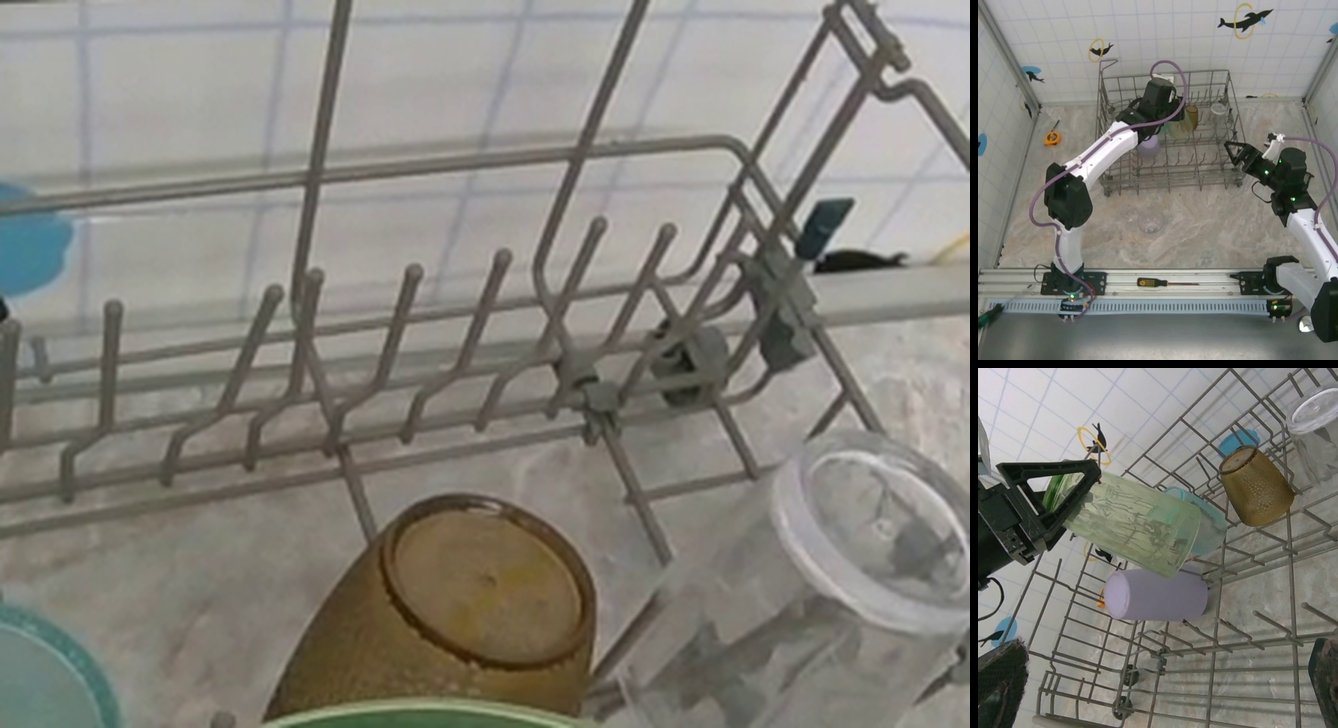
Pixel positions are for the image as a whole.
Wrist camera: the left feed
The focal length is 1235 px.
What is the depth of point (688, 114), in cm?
45.3
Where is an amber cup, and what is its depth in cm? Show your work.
Position in the image: (444, 616)
Endpoints: (322, 607), (595, 602)
Size in the image = sqrt((595 - 322)^2 + (607 - 602)^2) = 273 px
Actual size ≈ 6.0 cm
Depth = focal length * actual size / size in the image = 1235 * 6.0 / 273 = 27.1 cm
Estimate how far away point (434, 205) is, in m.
0.447
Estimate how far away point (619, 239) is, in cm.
48.9
